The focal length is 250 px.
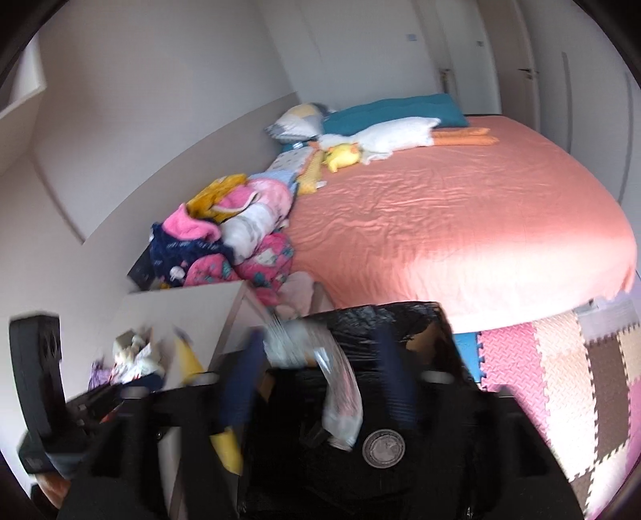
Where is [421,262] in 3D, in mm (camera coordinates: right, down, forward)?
(311, -21, 716)

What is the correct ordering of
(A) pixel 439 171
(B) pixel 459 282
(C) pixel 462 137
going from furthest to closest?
1. (C) pixel 462 137
2. (A) pixel 439 171
3. (B) pixel 459 282

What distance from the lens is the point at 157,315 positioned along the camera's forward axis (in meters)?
0.451

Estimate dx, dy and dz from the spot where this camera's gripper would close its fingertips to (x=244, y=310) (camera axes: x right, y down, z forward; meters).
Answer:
(-0.136, 0.036, 0.288)

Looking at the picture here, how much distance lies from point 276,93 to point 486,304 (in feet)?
7.237

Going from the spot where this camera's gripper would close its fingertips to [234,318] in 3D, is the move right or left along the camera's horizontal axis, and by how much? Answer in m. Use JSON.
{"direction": "left", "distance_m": 0.145}

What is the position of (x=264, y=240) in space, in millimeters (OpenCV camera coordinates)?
(-198, -103, 850)

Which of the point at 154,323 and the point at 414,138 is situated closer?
the point at 154,323

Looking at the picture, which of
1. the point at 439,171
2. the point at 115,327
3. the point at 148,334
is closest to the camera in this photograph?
the point at 148,334

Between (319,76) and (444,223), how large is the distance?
2.370 metres

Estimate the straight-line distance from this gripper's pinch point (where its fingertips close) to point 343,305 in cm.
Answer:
72.2

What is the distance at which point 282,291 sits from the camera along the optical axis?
0.743 metres

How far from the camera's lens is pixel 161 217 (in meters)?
0.751

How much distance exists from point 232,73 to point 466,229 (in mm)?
1633

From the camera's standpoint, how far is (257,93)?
145.5cm

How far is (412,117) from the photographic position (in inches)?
46.51

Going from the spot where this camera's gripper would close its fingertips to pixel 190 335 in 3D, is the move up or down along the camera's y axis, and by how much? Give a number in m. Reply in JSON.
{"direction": "down", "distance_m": 0.078}

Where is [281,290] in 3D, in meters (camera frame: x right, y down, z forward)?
(-0.119, 0.065, 0.743)

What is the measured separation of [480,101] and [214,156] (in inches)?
153.36

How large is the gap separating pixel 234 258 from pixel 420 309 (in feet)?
1.834

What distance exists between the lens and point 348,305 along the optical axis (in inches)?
33.02

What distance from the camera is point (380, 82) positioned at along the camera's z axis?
2.037 m

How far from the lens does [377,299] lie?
80.2 centimetres

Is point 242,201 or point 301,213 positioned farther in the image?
point 301,213

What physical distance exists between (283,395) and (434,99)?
79.26 inches

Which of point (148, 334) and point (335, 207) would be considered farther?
point (335, 207)

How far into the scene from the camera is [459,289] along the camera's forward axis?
710 millimetres
